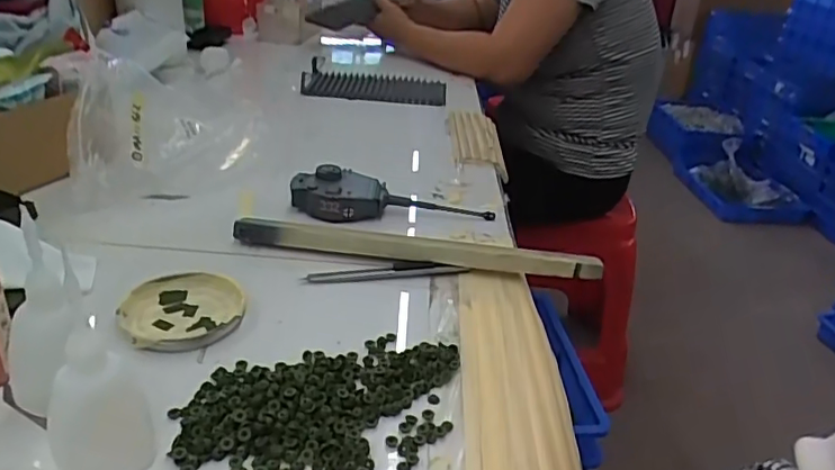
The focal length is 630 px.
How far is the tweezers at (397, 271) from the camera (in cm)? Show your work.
Opposite edges: (303, 280), (470, 268)
Actual size across the view ≈ 13.1 cm
Apparent size = √((470 - 303)² + (280 - 268)²) = 167 px
Distance from the camera = focal length · actual size / apparent size = 630 · 13.1 / 167 = 49.4 cm
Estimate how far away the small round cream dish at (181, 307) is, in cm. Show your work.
Opposite edges: (117, 320), (246, 305)
Actual size across the view ≈ 8.9 cm
Apparent size = √((246 - 117)² + (320 - 305)²) = 130 px
Distance from the camera = focal length · actual size / apparent size = 630 · 8.9 / 130 = 43.1 cm
